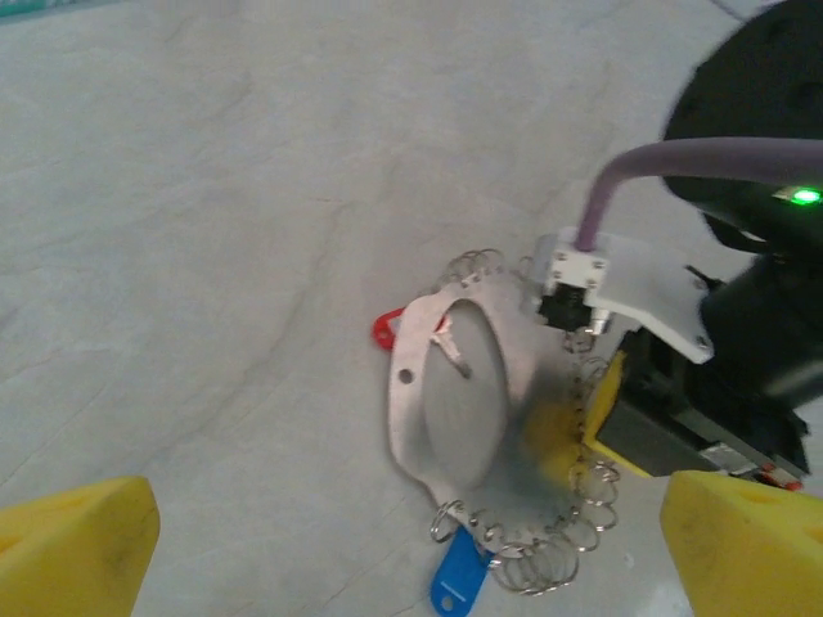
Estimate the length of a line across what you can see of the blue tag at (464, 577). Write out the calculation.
Actual size ≈ 2.1 cm
Edge pixels: (440, 566), (480, 585)
Apparent size = √((480 − 440)² + (585 − 566)²) = 44 px
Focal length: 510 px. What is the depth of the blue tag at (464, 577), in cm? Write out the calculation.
Distance = focal length × actual size / apparent size = 510 × 2.1 / 44 = 24.3 cm
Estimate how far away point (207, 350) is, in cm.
27.9
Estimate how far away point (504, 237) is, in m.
0.361
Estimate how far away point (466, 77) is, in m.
0.443
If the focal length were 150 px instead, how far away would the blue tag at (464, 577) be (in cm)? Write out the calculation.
Distance = focal length × actual size / apparent size = 150 × 2.1 / 44 = 7.2 cm
